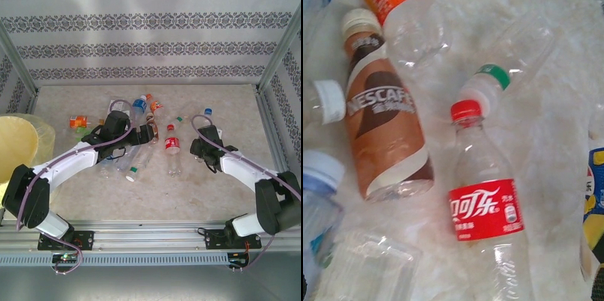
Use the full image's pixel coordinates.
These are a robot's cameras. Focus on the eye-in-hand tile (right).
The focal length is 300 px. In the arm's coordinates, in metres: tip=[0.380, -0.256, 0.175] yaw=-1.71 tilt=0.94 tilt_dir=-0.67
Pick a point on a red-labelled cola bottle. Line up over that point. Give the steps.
Red-labelled cola bottle: at (484, 208)
Spot straight below the gripper: (327, 269)
Error right in the image ≈ 0.104 m
Error up in the image ≈ 0.049 m
Image right, in the arm's axes = (cos(yaw), sin(yaw)) = (cos(-1.71), sin(-1.71)) = (-0.139, -0.990)
Image up, in the arm's axes = (-sin(yaw), cos(yaw)) = (0.990, -0.139)
Move = error right × image right + error up × image up = 0.104 × (-0.139, -0.990) + 0.049 × (0.990, -0.139) = (0.034, -0.110) m
New position = tip + move = (0.380, -0.256) + (0.034, -0.110) = (0.414, -0.366) m
Distance to move = √(0.034² + (-0.110)²) = 0.115 m
Already lined up (within 0.02 m)? 0.115 ≥ 0.02, so no
